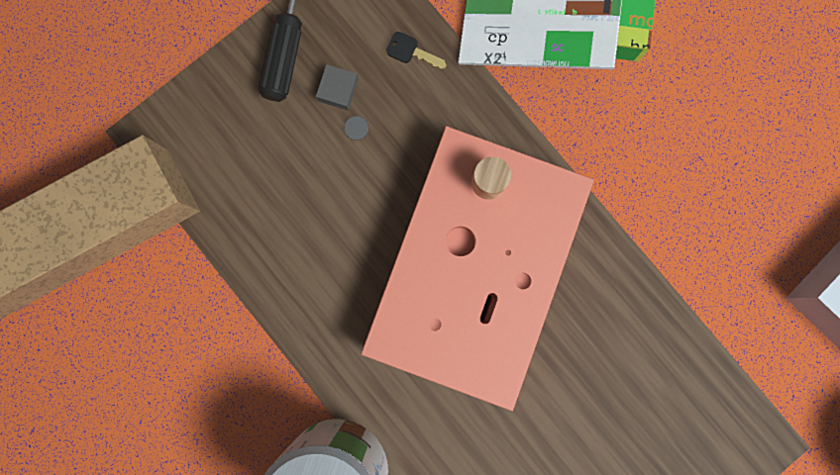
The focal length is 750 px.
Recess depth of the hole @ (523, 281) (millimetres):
6
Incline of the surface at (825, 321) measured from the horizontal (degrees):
90
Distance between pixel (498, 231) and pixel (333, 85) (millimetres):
164
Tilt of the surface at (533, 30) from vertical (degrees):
73
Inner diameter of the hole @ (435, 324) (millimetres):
9
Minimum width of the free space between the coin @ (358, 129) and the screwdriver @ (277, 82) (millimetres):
46
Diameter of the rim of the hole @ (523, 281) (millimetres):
11
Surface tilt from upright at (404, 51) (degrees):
90
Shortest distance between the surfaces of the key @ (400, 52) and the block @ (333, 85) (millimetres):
29
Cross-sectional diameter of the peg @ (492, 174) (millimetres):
24
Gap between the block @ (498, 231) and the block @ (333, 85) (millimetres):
75
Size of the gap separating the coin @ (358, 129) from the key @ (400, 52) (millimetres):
52
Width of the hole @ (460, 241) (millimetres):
21
